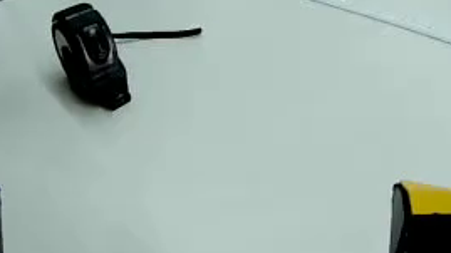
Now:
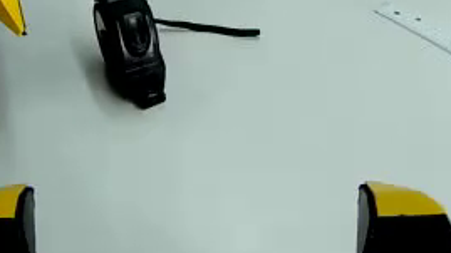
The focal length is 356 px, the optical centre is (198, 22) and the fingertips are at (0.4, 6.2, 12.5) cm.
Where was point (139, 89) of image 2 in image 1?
[106, 93]
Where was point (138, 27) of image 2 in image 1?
[98, 37]
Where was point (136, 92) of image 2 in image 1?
[103, 97]
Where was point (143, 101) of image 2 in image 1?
[111, 103]
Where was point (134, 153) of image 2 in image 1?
[109, 153]
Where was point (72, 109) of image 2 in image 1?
[44, 122]
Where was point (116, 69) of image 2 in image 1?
[81, 79]
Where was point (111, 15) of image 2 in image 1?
[71, 31]
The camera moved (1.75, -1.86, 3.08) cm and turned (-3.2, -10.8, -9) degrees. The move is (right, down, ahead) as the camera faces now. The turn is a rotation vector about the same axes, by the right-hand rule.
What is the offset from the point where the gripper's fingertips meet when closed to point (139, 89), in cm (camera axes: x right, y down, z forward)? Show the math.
Match in image 1: (106, 93)
Lens distortion: too large to triangulate
Depth ≈ 31.4 cm
Right of the camera ≈ -5.3 cm
Down from the camera ≈ 6.1 cm
Offset = (right, down, depth) - fingertips = (-5.3, 6.1, 31.4) - (0.4, 6.2, 12.5) = (-5.7, -0.1, 18.9) cm
Between the fingers? no
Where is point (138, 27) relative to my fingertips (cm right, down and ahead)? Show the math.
Match in image 1: (98, 37)
Lens distortion: too large to triangulate
Depth ≈ 31.3 cm
Right of the camera = (x - centre x) × depth / focal length = (138 - 198) × 31.3 / 356 = -5.3 cm
Down from the camera = (y - centre y) × depth / focal length = (27 - 22) × 31.3 / 356 = 0.4 cm
Offset = (right, down, depth) - fingertips = (-5.3, 0.4, 31.3) - (0.4, 6.2, 12.5) = (-5.7, -5.8, 18.8) cm
Between the fingers? no
